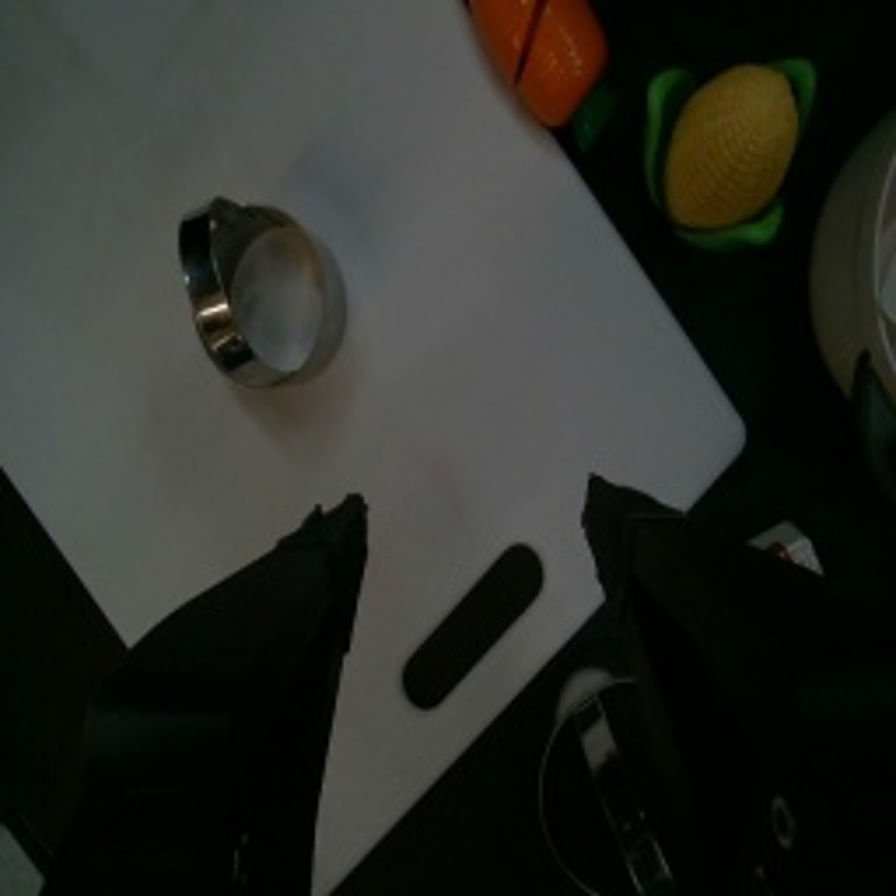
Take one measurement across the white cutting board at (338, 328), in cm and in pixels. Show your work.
Physical size ≈ 29.1 cm
Edges: (50, 527), (569, 170)
Size in the image = √((569 − 50)² + (527 − 170)²) = 630 px
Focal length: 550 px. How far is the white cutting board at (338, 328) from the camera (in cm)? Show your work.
Distance from the camera = focal length × physical size / size in the image = 550 × 29.1 / 630 = 25.4 cm
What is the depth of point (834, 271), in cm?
22.2
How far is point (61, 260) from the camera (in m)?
0.272
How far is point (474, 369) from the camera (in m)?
0.258
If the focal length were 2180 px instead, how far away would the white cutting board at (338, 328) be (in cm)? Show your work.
Distance from the camera = focal length × physical size / size in the image = 2180 × 29.1 / 630 = 100.7 cm
